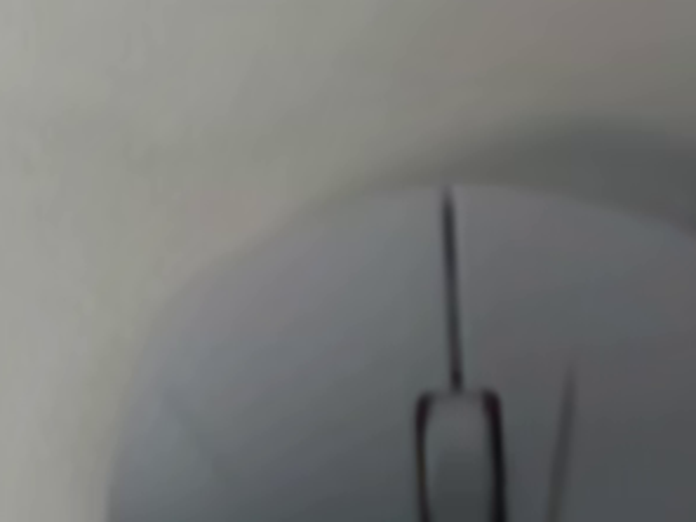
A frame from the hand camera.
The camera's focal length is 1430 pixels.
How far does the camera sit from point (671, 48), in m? ~0.119 m
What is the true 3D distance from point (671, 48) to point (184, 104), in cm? ~4.1 cm
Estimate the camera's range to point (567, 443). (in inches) ~4.3 in
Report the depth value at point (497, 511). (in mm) ~110 mm
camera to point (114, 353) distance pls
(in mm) ~132 mm
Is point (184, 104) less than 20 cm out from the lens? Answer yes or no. yes
